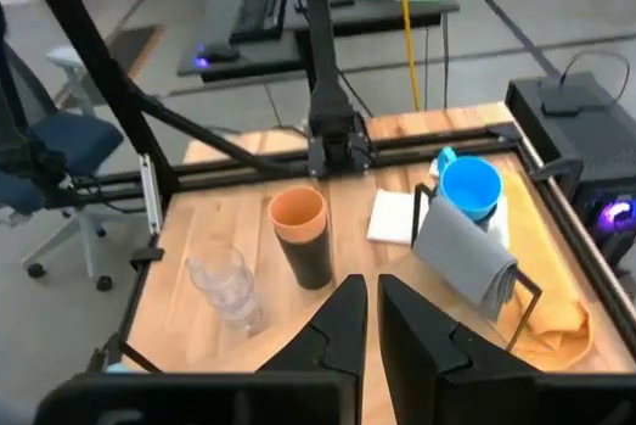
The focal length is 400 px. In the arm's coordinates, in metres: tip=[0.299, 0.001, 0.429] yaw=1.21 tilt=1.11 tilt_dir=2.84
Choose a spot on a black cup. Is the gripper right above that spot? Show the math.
Black cup: at (303, 238)
Spot straight below the gripper: below the picture
Offset right in the picture: about -0.095 m
Offset up in the picture: about 0.289 m
Picture right, in the arm's axes = (cos(yaw), sin(yaw)) = (cos(1.21), sin(1.21)) = (0.353, 0.936)
Picture up, in the arm's axes = (-sin(yaw), cos(yaw)) = (-0.936, 0.353)
Move = offset right * picture right + offset up * picture up = -0.095 * (0.353, 0.936) + 0.289 * (-0.936, 0.353) = (-0.304, 0.013) m
Goal = tip + move = (0.299, 0.001) + (-0.304, 0.013) = (-0.005, 0.014) m
Distance to move = sqrt((-0.304)^2 + 0.013^2) = 0.304 m
Lined up (within 0.02 m)? 0.304 >= 0.02, so no
